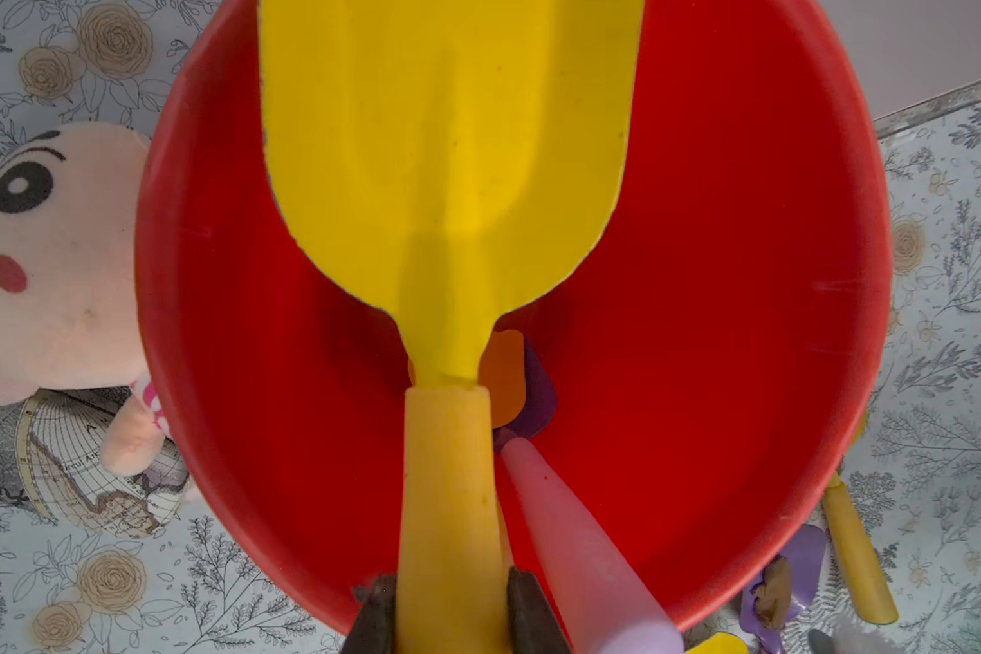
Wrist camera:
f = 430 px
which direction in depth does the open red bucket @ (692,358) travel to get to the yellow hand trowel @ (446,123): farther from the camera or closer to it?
Closer.
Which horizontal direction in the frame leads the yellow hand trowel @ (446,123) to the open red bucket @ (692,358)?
Right.
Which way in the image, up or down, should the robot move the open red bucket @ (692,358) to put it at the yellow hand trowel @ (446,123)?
Up.
